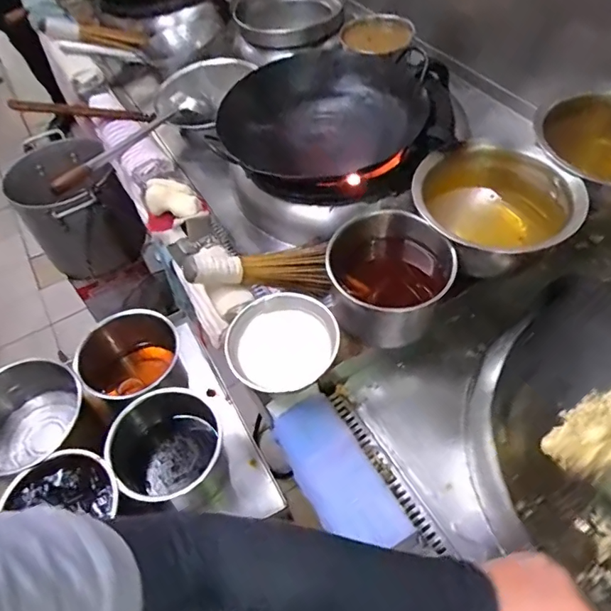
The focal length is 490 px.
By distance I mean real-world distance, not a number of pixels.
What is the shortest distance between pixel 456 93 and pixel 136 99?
96.4cm

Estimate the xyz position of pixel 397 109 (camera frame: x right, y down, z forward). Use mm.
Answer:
(228, -485, 1205)

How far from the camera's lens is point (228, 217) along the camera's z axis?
47.00 inches

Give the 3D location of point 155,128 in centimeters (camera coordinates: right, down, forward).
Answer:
(-37.6, -44.4, 122.3)

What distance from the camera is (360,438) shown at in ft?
2.552

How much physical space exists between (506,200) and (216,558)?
0.750 m

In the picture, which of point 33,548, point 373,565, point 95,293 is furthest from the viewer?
point 95,293

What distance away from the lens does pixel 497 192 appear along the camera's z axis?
855 mm

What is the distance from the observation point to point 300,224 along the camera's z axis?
1180mm

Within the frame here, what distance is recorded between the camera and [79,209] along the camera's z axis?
1.333 metres

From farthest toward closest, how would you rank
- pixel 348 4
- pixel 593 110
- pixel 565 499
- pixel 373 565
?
pixel 348 4
pixel 593 110
pixel 565 499
pixel 373 565

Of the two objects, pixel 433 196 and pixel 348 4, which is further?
pixel 348 4

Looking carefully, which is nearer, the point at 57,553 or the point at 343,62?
the point at 57,553

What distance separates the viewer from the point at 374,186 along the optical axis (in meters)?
1.003

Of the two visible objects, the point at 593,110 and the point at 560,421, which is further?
the point at 593,110

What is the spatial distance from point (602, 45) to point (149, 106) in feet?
4.128

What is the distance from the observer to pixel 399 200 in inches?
38.14

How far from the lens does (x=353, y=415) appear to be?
0.801m

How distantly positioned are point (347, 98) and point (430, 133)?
27.5 centimetres

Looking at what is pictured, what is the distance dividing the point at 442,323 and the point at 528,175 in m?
0.287

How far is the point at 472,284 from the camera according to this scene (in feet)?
2.746

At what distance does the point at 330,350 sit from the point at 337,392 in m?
0.160

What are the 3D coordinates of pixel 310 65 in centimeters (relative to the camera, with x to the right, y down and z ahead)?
(1.1, -56.9, 115.5)
